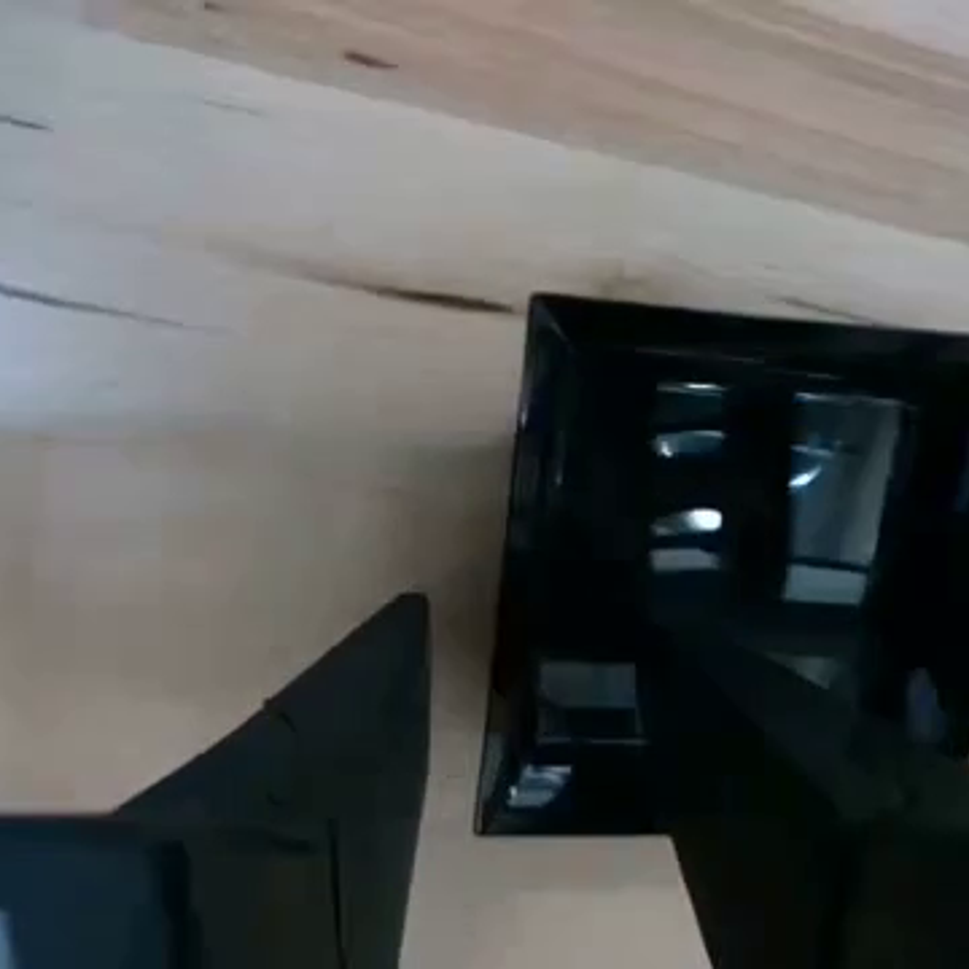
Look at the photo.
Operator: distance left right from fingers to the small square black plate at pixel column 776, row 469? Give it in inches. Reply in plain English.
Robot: The TCP must translate sideways to align with the small square black plate at pixel column 776, row 469, by 1.0 inches right.
